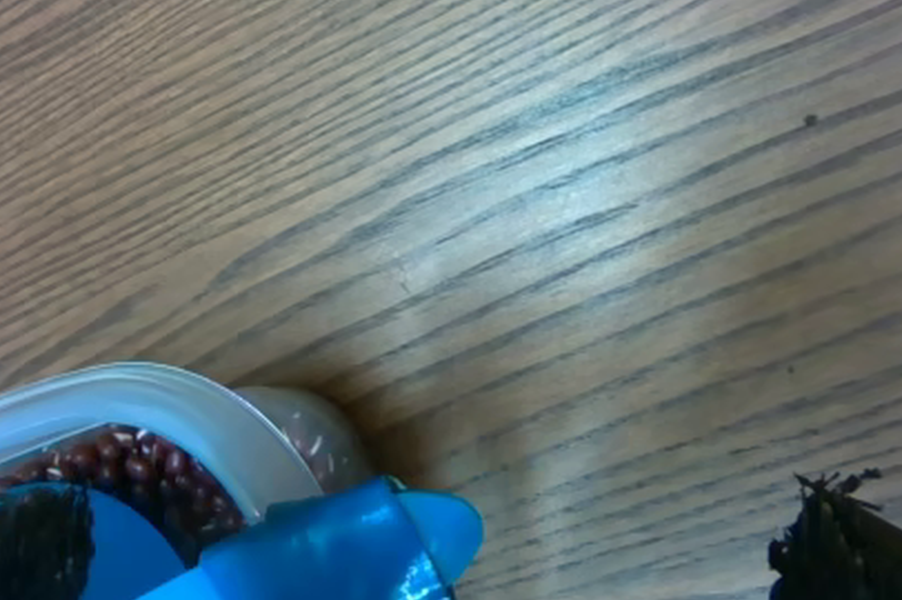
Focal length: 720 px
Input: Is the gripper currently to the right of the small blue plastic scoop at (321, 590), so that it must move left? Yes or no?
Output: yes
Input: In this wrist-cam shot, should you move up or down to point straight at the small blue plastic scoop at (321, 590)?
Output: down
